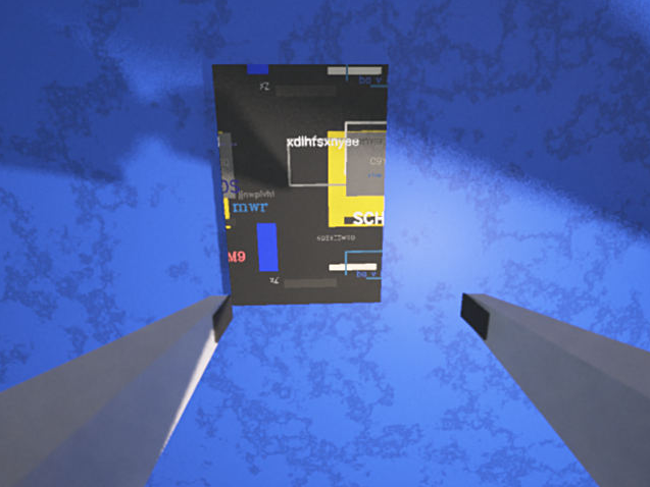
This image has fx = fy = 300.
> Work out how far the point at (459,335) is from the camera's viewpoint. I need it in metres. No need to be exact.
roughly 0.34 metres
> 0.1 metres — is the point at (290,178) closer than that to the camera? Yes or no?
no
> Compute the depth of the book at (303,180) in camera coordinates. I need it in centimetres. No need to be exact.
roughly 27 centimetres
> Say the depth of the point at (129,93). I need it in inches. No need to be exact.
roughly 11 inches
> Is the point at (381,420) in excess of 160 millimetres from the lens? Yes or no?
yes
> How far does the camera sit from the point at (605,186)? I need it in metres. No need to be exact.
roughly 0.30 metres
